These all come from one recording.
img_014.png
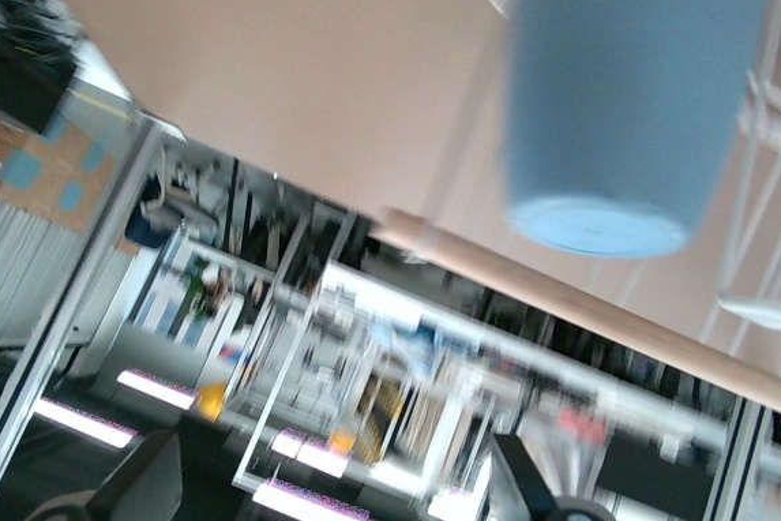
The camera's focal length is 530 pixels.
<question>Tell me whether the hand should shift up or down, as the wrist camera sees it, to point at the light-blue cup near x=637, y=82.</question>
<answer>It has to go up to point at the light-blue cup near x=637, y=82.</answer>
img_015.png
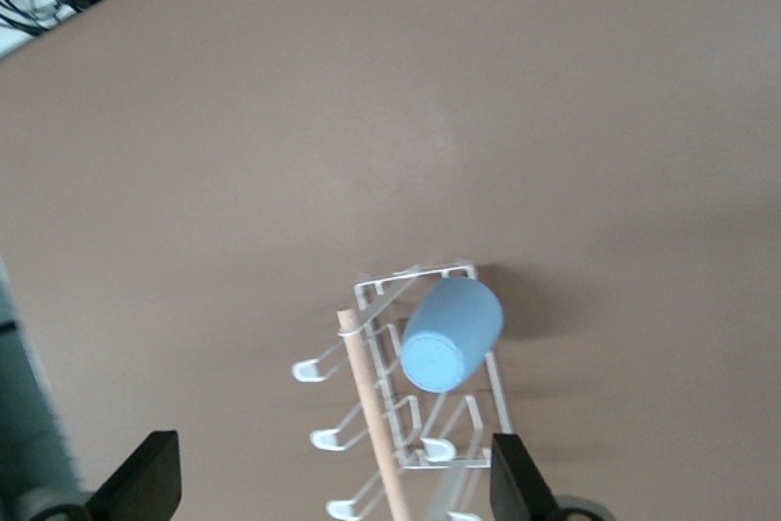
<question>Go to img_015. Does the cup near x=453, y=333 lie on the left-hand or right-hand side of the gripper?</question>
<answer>Hmm, right.</answer>
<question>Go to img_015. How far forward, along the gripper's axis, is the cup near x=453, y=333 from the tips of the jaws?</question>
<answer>Approximately 24.3 centimeters.</answer>
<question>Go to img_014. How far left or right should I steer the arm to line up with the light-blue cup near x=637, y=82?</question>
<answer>That's 8.0 centimeters right.</answer>
